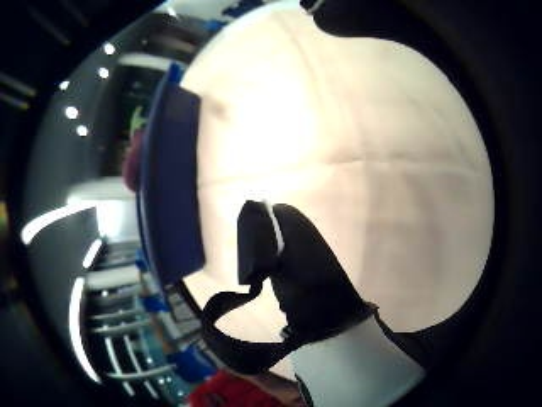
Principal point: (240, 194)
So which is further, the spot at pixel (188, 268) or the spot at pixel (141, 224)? the spot at pixel (141, 224)
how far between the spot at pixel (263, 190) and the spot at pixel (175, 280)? 17.2cm
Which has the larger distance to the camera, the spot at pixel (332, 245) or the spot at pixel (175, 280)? the spot at pixel (175, 280)
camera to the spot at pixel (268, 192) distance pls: 12.1cm
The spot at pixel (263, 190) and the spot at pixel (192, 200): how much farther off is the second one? 7.4cm
